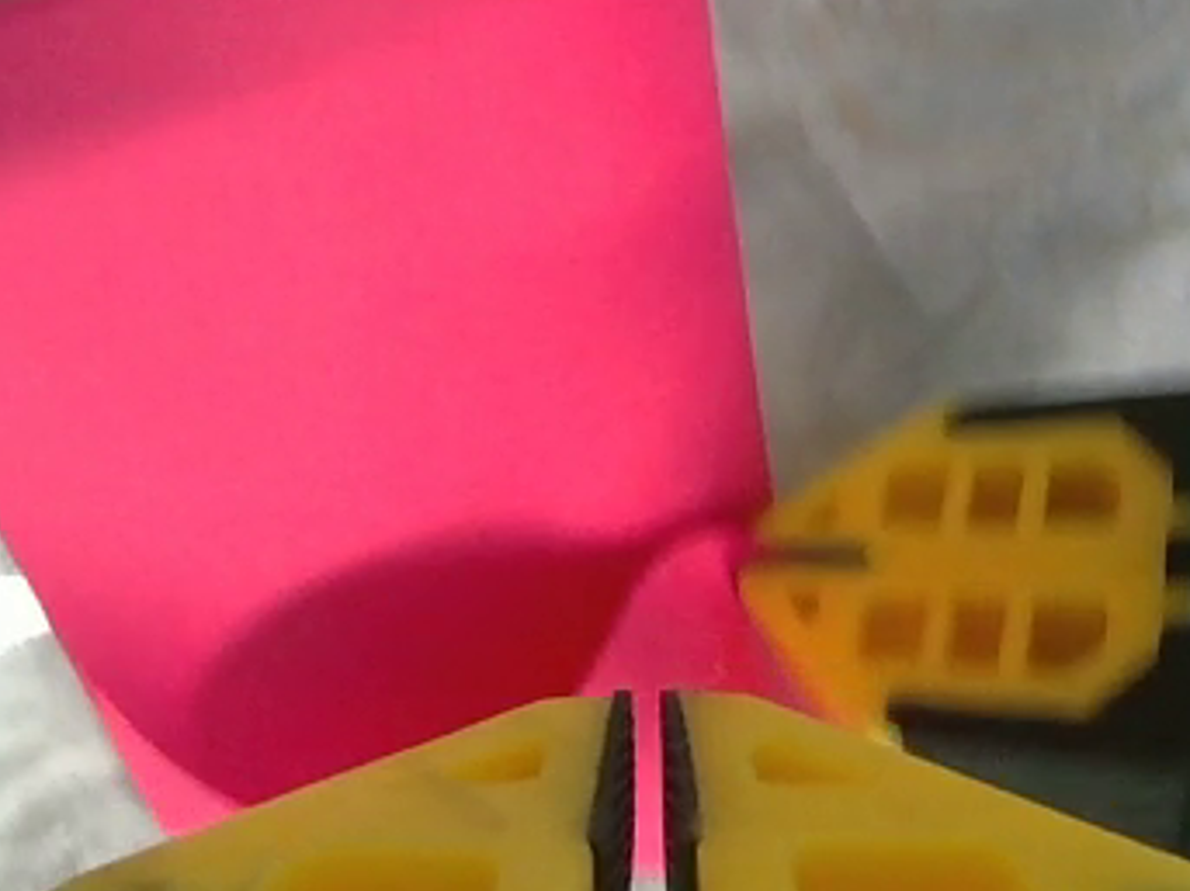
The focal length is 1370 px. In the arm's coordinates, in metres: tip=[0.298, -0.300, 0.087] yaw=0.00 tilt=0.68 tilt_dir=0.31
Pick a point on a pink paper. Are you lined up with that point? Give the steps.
Pink paper: pixel (300, 251)
Going straight down, the gripper lands at: (244, 442)
Offset right in the picture ≈ 0.008 m
Offset up in the picture ≈ 0.021 m
Picture right, in the arm's axes = (cos(yaw), sin(yaw)) = (cos(0.00), sin(0.00)) = (1.000, 0.000)
Picture up, in the arm's axes = (-sin(yaw), cos(yaw)) = (0.000, 1.000)
Move = offset right × picture right + offset up × picture up = 0.008 × (1.000, 0.000) + 0.021 × (0.000, 1.000) = (0.008, 0.021) m
Target = tip + move = (0.298, -0.300) + (0.008, 0.021) = (0.306, -0.279) m
Length of the move = √(0.008² + 0.021²) = 0.022 m
Lined up (within 0.02 m)? 0.022 ≥ 0.02, so no
